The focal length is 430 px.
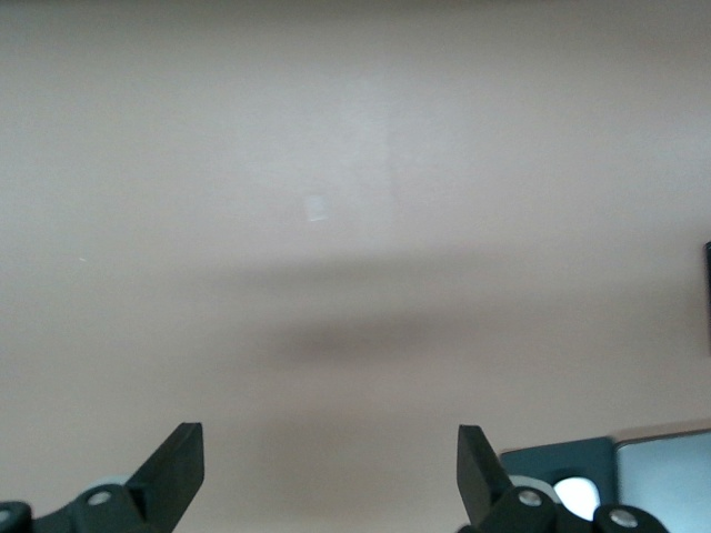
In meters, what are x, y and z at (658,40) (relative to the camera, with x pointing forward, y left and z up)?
(0.499, -0.349, 0.270)

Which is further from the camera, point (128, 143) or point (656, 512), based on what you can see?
point (656, 512)

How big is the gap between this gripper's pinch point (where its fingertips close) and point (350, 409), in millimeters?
418

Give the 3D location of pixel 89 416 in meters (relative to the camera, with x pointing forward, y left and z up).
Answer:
(0.560, 0.354, -0.191)

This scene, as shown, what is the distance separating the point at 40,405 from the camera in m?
0.56

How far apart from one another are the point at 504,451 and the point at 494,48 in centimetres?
51.2

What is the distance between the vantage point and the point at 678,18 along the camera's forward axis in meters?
0.49

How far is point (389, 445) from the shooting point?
1.885ft

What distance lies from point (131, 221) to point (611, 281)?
0.60 m

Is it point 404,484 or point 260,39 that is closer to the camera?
point 260,39

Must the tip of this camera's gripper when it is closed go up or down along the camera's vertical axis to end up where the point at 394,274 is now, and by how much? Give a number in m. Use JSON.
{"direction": "up", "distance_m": 0.058}

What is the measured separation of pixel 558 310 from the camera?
21.64 inches

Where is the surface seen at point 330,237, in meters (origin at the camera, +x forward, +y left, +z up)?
(0.529, 0.035, 0.042)

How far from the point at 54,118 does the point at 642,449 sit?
2.806ft

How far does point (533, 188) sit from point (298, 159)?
0.945ft

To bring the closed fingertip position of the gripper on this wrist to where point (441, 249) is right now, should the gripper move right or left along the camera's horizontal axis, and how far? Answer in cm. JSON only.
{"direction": "right", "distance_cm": 11.3}

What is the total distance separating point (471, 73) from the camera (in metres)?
0.50

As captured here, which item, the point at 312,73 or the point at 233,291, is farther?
the point at 233,291

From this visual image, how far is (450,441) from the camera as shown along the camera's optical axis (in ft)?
1.89

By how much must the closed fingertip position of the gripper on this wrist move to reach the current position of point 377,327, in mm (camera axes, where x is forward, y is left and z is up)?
(384, -33, -9)

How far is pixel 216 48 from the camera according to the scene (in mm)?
491

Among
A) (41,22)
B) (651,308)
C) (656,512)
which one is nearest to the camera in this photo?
(41,22)

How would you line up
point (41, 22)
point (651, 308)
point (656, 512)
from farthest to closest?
1. point (656, 512)
2. point (651, 308)
3. point (41, 22)

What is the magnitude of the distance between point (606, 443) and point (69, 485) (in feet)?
2.38

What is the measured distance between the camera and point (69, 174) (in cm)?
51.1

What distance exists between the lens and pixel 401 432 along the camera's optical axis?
0.57 metres

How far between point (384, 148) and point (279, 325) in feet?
0.84
